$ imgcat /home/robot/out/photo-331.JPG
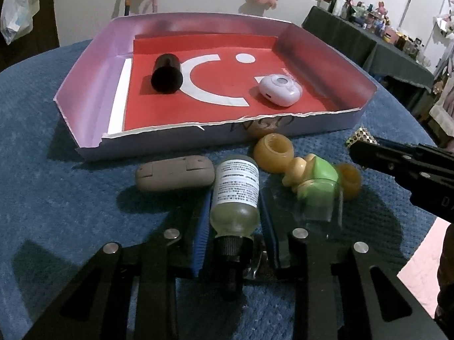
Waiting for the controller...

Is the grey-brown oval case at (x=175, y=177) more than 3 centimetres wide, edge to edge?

no

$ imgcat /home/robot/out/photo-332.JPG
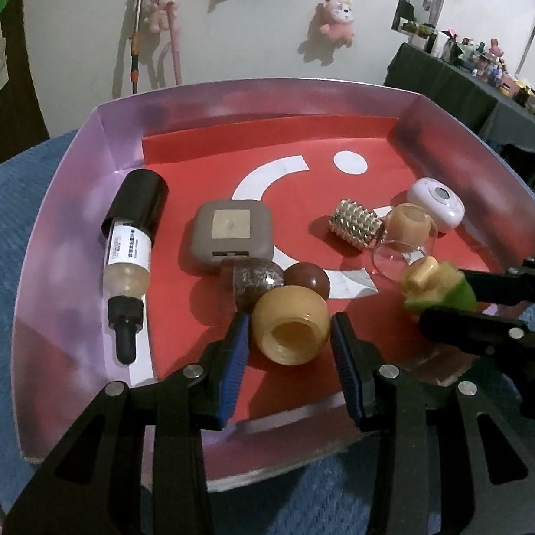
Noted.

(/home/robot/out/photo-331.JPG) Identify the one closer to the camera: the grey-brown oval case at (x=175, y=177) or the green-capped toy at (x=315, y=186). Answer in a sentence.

I'd say the grey-brown oval case.

